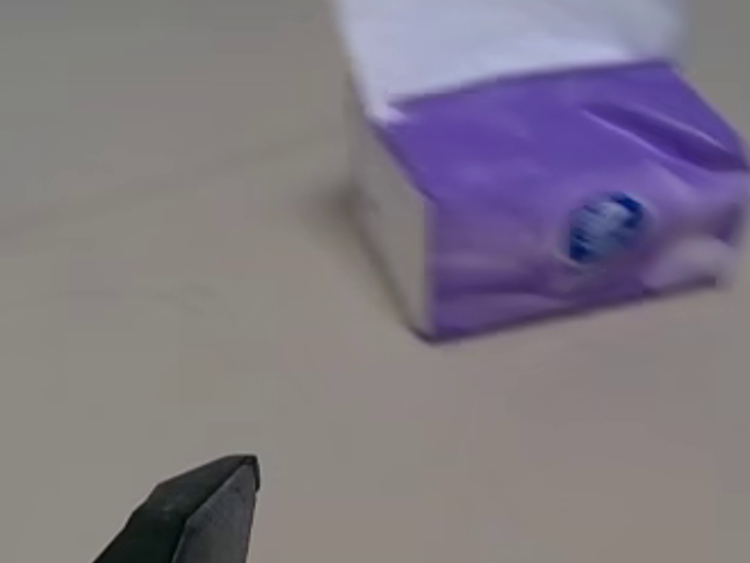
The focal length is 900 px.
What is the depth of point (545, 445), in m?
0.27
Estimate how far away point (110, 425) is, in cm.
27.6
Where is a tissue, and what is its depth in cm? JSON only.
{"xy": [543, 169], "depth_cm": 27.7}
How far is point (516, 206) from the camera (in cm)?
27.3
